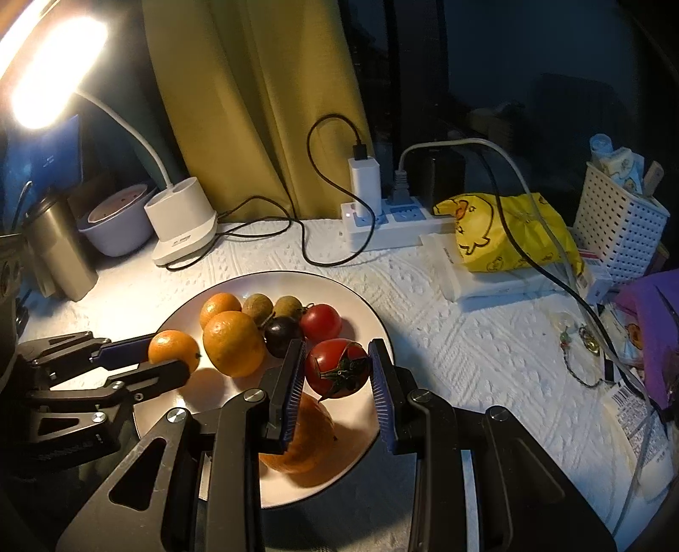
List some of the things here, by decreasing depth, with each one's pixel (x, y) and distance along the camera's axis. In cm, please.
1. white power strip: [399, 226]; 25.8 cm
2. small brown fruit: [259, 307]; 18.6 cm
3. small brown fruit: [289, 306]; 18.5 cm
4. yellow plastic bag: [483, 245]; 18.5 cm
5. white plate: [354, 416]; 13.0 cm

